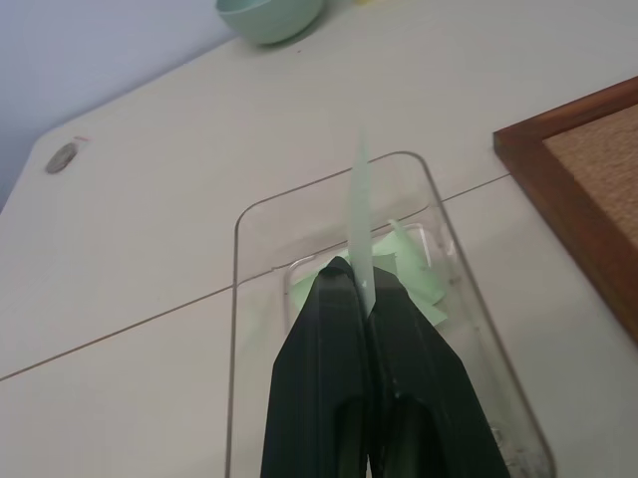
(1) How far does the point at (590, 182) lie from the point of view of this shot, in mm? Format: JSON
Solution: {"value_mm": 202}
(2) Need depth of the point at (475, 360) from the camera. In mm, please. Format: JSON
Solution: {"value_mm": 179}
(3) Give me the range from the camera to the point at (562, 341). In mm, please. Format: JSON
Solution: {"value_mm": 169}
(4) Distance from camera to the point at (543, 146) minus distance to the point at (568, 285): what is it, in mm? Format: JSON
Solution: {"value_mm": 45}
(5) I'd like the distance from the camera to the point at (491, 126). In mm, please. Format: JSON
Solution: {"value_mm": 259}
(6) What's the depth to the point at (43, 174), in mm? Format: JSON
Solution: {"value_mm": 529}
